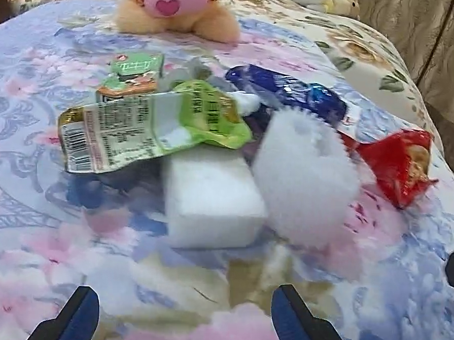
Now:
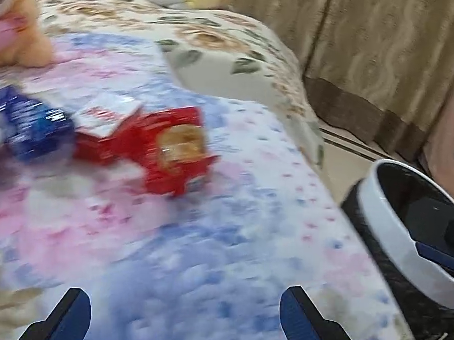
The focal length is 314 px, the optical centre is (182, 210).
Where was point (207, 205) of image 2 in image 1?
[422, 221]
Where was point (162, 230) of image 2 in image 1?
[404, 239]
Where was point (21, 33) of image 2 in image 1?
[211, 3]
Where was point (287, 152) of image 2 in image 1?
[453, 183]
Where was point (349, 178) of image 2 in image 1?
hidden
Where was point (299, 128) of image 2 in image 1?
hidden
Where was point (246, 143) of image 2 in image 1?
hidden
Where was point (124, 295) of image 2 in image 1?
[393, 294]
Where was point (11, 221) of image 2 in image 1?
hidden
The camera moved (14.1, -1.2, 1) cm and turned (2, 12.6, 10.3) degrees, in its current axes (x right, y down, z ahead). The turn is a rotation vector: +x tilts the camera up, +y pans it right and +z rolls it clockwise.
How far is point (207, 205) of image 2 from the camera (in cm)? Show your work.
Match in image 1: (422, 221)
Lens distortion: too large to triangulate
Depth by eye: about 25.2 cm
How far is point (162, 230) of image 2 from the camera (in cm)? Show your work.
Match in image 1: (404, 239)
Lens distortion: too large to triangulate
Depth by eye: about 22.4 cm
